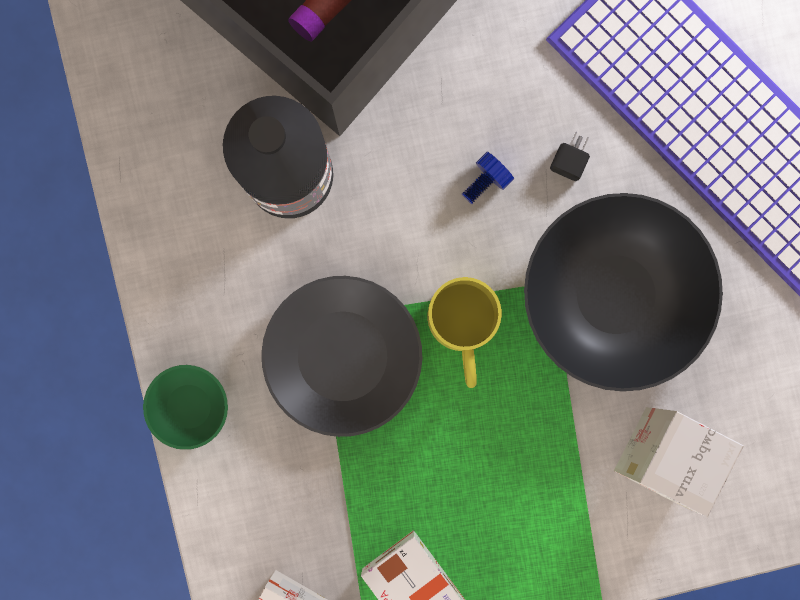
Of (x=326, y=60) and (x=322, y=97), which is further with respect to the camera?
(x=326, y=60)

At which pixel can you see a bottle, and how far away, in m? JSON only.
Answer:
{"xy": [279, 156], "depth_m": 1.578}

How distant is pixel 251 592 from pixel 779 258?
0.615 metres

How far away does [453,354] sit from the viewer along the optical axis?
6.072 ft

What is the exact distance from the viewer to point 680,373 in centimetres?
185.2

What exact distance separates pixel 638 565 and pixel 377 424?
0.963 feet

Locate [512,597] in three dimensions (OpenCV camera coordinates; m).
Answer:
(0.111, 0.293, 1.841)

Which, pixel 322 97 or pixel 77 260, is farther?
pixel 77 260

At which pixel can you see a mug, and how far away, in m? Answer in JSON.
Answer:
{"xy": [464, 319], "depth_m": 1.848}

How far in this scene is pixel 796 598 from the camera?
8.878 ft

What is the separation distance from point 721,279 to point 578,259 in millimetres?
145

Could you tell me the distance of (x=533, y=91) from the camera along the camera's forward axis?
1.863 meters

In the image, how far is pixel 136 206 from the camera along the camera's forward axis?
1859mm

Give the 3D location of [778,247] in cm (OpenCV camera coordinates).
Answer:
(37.2, -5.2, 184.0)

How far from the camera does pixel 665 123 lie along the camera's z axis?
72.64 inches

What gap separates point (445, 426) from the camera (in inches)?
72.76

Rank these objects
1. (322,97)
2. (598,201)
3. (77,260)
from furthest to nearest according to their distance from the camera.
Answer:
(77,260)
(598,201)
(322,97)

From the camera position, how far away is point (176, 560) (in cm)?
270.9

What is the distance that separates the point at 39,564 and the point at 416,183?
44.18 inches
